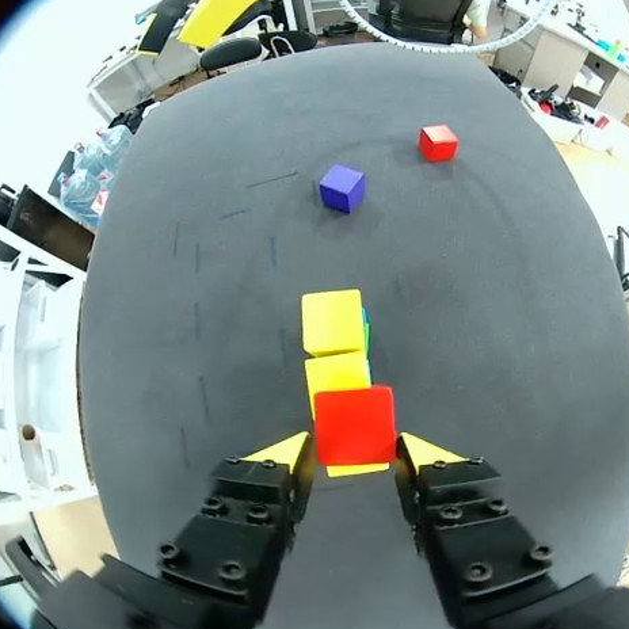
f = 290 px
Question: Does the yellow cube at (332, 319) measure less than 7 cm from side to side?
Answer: yes

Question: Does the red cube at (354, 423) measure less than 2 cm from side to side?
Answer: no

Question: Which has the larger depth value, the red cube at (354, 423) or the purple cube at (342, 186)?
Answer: purple cube

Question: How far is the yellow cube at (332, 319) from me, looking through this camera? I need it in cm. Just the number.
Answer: 14.2

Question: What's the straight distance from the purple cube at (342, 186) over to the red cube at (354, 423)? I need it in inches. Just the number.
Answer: 7.9

